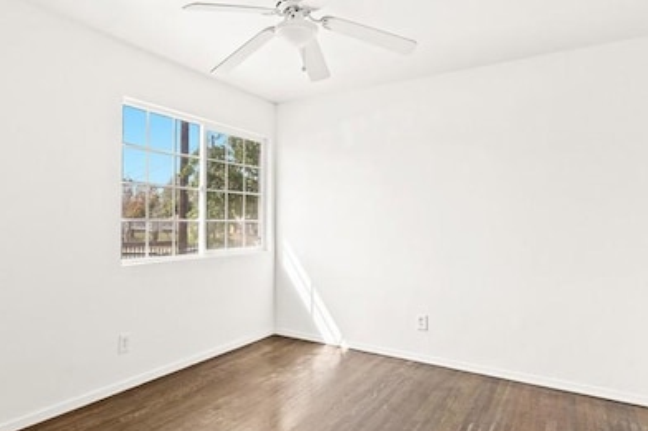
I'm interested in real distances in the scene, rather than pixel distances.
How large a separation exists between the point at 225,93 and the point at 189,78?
48 cm

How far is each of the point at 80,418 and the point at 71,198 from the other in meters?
1.39

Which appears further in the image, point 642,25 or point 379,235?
point 379,235

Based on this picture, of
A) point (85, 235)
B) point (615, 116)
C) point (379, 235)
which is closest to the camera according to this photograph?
point (85, 235)

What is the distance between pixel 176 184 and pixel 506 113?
107 inches

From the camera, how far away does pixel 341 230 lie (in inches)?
178

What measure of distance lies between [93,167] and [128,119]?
1.75ft

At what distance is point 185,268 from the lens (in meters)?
3.72

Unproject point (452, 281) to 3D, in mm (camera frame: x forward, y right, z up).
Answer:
(4004, 1048, -560)

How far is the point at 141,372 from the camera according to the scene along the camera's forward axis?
10.8ft

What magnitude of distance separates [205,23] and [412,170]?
2171 mm

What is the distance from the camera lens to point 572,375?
3.57m

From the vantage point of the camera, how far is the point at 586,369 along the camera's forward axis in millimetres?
3529

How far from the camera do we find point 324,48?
3436 mm

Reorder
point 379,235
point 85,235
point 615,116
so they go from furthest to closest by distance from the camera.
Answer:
point 379,235
point 615,116
point 85,235

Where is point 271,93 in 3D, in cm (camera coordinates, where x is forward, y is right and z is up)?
(450, -54, 121)

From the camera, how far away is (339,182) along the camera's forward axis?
453cm

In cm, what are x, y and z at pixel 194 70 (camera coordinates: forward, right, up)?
(378, -112, 123)

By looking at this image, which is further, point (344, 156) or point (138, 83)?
point (344, 156)

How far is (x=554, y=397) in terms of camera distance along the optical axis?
3440mm

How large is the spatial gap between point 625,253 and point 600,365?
81cm

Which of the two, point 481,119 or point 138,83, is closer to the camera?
point 138,83

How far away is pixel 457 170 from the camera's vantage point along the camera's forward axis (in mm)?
3989
